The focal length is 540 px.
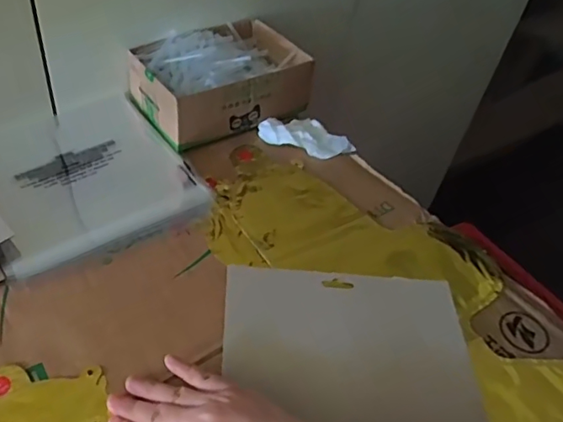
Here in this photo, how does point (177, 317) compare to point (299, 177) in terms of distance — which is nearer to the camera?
point (177, 317)

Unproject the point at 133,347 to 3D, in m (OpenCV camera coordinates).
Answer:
(-0.119, 0.110, 0.426)

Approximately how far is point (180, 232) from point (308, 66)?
253 mm

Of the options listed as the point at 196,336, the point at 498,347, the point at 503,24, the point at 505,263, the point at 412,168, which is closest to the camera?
the point at 196,336

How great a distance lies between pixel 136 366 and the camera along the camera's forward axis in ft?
1.359

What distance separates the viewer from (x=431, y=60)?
4.282ft

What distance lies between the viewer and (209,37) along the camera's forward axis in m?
0.632

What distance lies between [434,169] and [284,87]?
34.33 inches

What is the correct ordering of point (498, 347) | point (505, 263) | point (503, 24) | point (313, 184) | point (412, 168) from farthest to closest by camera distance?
point (412, 168) → point (503, 24) → point (505, 263) → point (313, 184) → point (498, 347)

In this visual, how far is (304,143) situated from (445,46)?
2.603ft

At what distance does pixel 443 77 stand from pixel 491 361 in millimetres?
958

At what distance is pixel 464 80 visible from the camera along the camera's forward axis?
1.290 meters

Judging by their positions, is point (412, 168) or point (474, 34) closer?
point (474, 34)

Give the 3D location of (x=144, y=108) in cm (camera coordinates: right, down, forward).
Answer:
(-16.3, -12.3, 62.2)

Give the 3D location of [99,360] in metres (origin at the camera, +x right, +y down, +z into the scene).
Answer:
(-0.143, 0.118, 0.415)

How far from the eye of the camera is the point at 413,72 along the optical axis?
1341mm

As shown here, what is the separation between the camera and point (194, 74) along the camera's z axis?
0.590m

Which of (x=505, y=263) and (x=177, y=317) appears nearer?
(x=177, y=317)

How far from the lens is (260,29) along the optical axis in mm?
686

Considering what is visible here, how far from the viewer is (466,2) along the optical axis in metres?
1.191

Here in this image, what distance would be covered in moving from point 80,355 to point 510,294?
0.377 metres

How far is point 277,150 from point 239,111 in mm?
61

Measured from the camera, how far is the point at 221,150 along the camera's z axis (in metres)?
0.611
